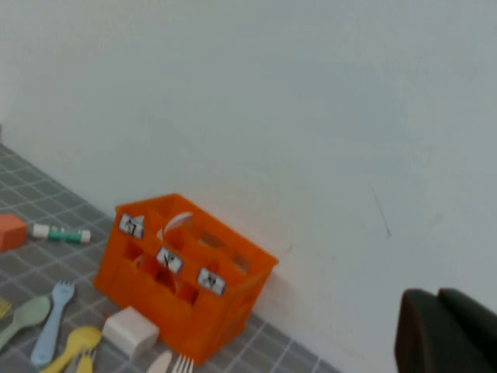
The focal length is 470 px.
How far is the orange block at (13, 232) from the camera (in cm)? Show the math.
Real span ≈ 4.5 cm
Edge pixels: (13, 214), (13, 248)
Apparent span = 248 - 214 = 34 px
Depth = focal length · real span / apparent span = 470 · 4.5 / 34 = 62.2 cm
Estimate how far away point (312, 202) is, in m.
0.671
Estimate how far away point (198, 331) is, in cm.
57.0
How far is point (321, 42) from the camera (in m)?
0.625
